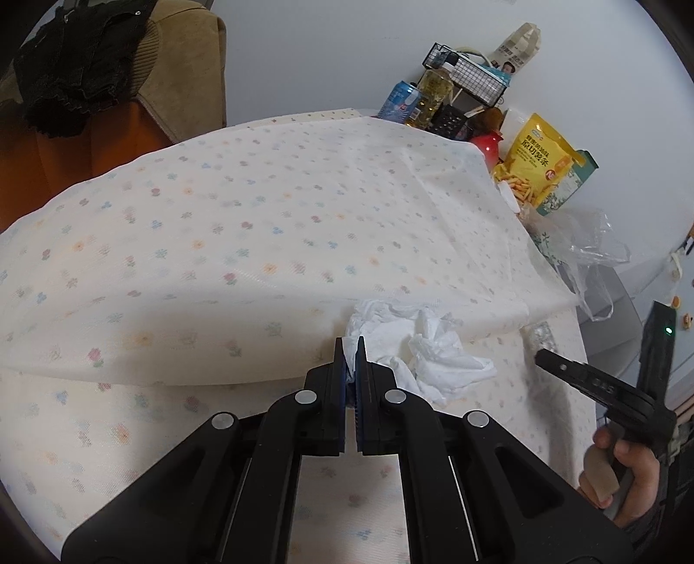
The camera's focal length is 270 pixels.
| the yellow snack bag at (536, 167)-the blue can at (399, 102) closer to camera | The blue can. |
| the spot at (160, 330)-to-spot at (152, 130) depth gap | 191 millimeters. |
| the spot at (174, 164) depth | 164 millimeters. |
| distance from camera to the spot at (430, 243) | 259 millimeters. |
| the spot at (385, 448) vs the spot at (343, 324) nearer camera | The spot at (385, 448). |
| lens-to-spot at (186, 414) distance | 90 millimeters. |
